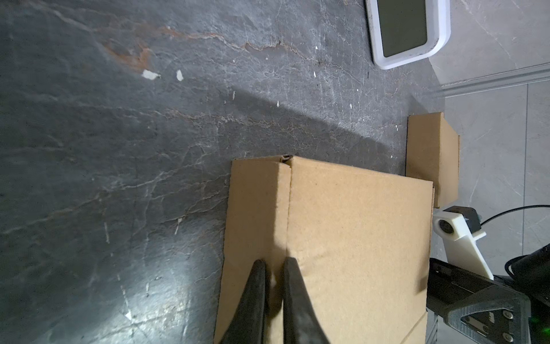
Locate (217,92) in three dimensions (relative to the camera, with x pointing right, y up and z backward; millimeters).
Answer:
(-36, 41, -121)

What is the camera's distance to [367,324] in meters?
0.15

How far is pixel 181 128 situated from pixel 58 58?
51mm

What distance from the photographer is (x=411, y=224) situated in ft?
0.69

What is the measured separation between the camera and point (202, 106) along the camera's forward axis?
11.5cm

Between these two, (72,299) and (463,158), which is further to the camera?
(463,158)

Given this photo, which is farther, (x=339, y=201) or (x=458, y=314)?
(x=458, y=314)

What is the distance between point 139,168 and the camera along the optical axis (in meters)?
0.10

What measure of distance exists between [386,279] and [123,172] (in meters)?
0.21

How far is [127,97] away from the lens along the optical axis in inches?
3.62

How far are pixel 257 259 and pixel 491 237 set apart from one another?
87.0cm

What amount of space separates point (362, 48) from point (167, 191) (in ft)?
0.88

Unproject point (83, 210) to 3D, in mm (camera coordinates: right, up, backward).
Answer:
(-83, -19, -83)

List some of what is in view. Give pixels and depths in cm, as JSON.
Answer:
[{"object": "paper box", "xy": [357, 238], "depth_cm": 13.4}]

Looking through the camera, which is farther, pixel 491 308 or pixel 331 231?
pixel 491 308

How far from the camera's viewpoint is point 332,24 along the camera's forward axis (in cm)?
20.1

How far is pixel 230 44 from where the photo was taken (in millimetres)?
126

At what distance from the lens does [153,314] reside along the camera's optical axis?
0.10 m
